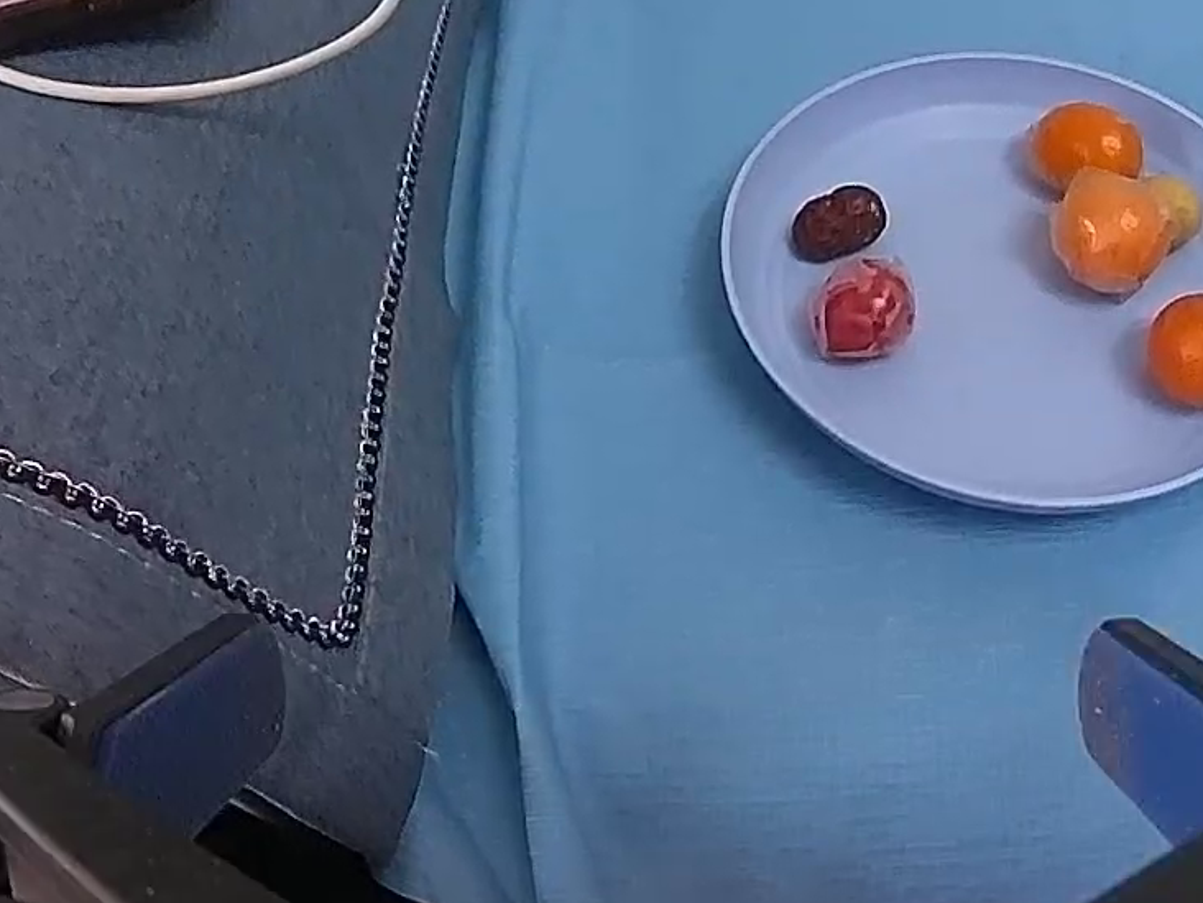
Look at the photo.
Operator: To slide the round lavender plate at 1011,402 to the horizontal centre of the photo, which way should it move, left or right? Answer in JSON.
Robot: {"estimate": "left"}
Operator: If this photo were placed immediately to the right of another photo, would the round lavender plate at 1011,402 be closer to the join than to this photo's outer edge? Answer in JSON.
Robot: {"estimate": "no"}
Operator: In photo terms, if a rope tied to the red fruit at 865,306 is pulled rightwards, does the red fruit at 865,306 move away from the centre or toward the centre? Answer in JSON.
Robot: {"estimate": "away from the centre"}
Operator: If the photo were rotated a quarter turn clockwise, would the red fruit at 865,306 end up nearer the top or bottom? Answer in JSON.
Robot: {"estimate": "bottom"}
